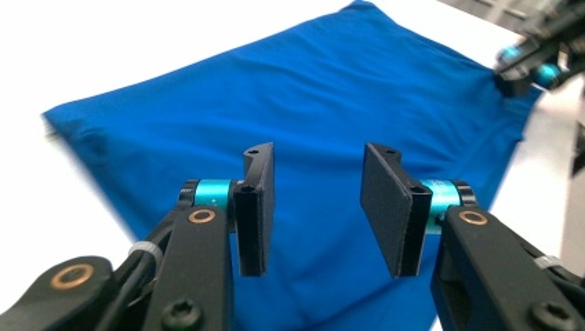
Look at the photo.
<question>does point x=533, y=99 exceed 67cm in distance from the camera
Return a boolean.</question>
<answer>false</answer>
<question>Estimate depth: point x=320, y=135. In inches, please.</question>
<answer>8.1</answer>
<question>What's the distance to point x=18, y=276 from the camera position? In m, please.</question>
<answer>0.119</answer>
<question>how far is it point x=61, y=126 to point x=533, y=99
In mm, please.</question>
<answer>404</answer>
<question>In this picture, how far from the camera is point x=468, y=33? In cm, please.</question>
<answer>40.7</answer>
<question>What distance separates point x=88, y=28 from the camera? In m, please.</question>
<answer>0.250</answer>
